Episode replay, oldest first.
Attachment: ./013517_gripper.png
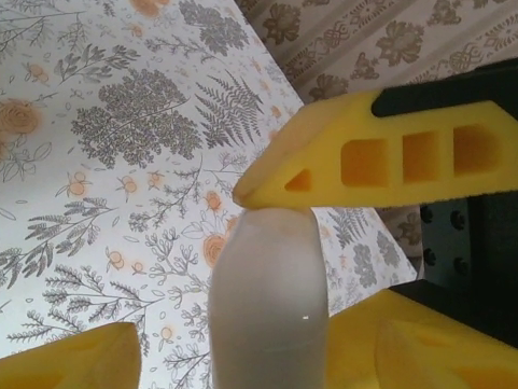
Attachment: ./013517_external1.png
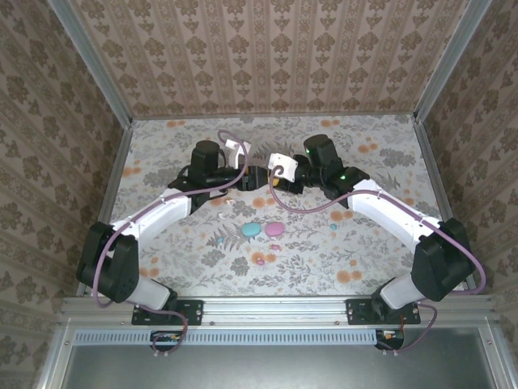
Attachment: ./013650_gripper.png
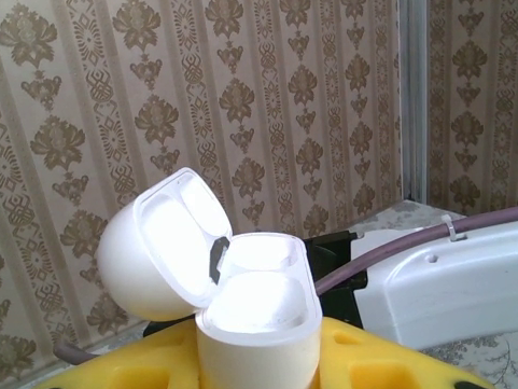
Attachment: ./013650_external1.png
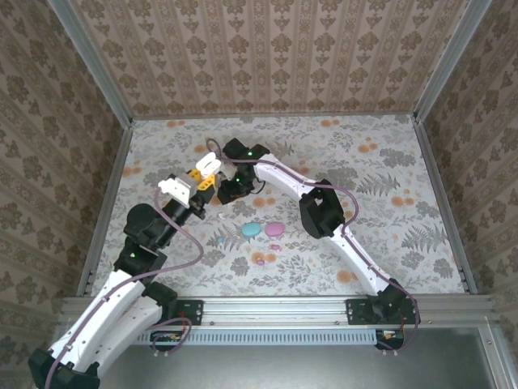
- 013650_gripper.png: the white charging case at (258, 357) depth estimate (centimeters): 6.2
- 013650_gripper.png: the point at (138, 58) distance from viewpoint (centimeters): 58.4
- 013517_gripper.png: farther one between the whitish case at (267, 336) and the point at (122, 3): point at (122, 3)
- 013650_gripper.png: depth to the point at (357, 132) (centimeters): 86.6
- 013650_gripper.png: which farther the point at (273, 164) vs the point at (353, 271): point at (273, 164)
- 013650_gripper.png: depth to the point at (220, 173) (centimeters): 70.4
